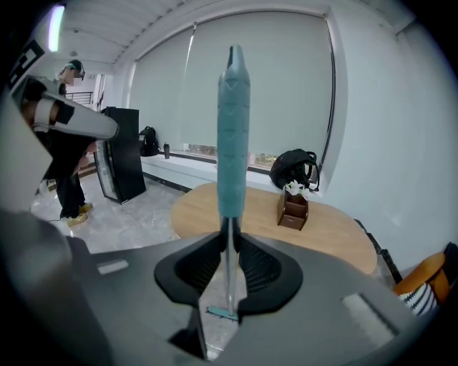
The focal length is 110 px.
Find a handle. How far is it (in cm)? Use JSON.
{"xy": [234, 116], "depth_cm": 7.6}
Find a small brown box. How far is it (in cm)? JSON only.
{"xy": [293, 207], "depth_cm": 39.4}
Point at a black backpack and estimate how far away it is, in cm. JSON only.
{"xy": [147, 137], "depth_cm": 138.8}
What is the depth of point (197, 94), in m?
1.055
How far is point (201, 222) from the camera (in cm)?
38.5
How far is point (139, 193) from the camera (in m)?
1.190
